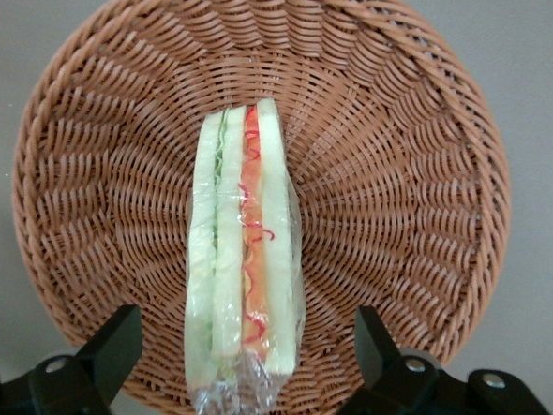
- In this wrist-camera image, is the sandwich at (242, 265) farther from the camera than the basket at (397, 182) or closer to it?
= closer
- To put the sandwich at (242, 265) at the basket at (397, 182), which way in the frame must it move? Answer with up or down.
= up
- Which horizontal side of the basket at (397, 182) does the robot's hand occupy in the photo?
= left
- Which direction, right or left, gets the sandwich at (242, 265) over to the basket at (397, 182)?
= right
